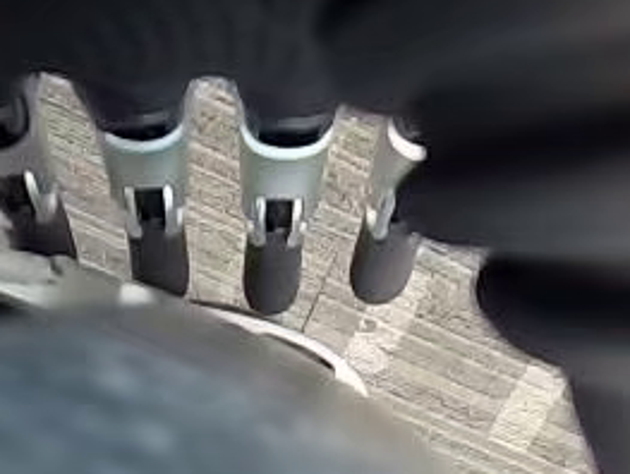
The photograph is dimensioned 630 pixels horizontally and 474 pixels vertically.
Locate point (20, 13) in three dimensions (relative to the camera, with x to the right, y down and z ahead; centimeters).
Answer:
(-3.2, -2.4, 8.3)

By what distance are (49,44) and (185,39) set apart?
0.72 inches

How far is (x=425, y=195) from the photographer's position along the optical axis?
7.1 centimetres

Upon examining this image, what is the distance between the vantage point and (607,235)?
0.060 meters

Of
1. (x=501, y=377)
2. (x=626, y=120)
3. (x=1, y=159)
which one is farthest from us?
(x=501, y=377)

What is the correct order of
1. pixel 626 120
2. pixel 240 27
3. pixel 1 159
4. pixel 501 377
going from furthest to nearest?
1. pixel 501 377
2. pixel 1 159
3. pixel 240 27
4. pixel 626 120

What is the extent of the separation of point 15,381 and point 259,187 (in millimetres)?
99

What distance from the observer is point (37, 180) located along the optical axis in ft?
0.485

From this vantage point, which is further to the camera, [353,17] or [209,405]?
[209,405]

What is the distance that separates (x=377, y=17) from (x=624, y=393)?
0.045 m

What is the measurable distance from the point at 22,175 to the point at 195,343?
6.0 cm

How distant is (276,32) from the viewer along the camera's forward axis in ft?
0.248

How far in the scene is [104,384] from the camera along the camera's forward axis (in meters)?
0.087

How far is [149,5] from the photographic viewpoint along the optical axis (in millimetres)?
82

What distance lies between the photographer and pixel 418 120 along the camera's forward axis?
65mm

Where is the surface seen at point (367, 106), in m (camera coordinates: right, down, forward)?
(0.005, -0.012, 0.072)

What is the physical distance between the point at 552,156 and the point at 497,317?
0.032m

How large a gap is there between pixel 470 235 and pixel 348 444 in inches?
1.71

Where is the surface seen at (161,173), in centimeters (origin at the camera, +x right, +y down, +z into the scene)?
(-3.3, -1.3, 16.1)

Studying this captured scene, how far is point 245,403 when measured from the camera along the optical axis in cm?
9.6

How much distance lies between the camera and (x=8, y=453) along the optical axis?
2.73 inches

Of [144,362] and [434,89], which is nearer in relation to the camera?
[434,89]

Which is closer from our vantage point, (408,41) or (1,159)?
(408,41)
